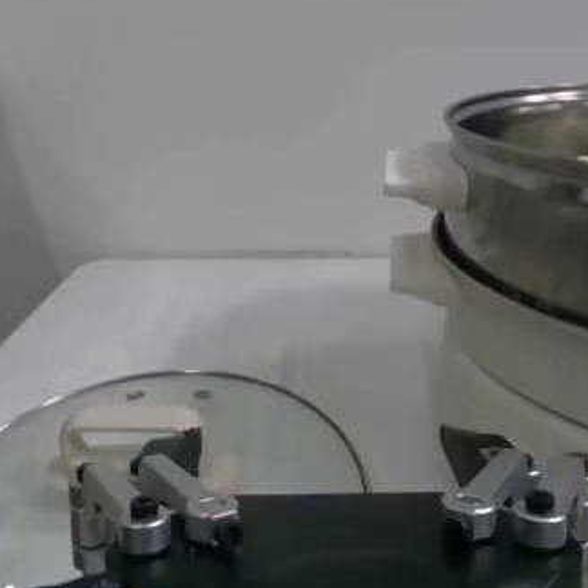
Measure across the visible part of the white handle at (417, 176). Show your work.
Physical size: about 4.4 cm
Opposite edges: (385, 176), (465, 176)
Apparent size = 465 - 385 = 80 px
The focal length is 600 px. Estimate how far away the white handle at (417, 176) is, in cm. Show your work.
Distance from the camera = focal length * physical size / apparent size = 600 * 4.4 / 80 = 33.0 cm
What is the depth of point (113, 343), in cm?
56.8
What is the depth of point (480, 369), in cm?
34.8
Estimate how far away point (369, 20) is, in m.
0.615
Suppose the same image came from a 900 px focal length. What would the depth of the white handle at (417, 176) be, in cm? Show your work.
Distance from the camera = focal length * physical size / apparent size = 900 * 4.4 / 80 = 49.5 cm
